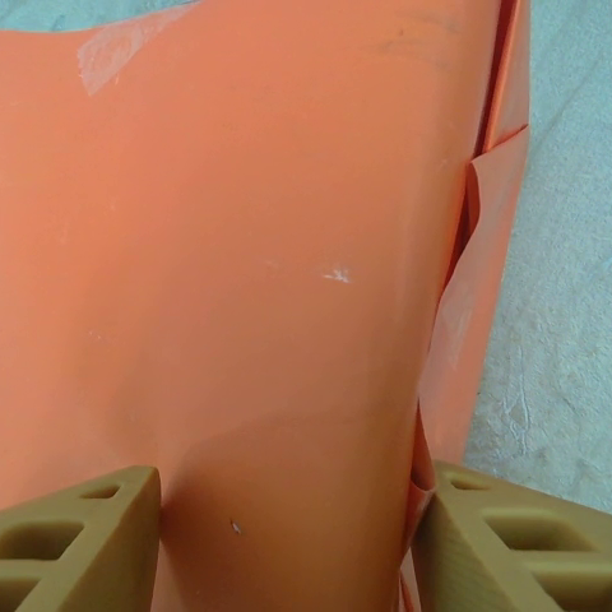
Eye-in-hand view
> Does the hand's line of travel pass the orange sheet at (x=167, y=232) at a distance of 2 cm or less? True or false?
false
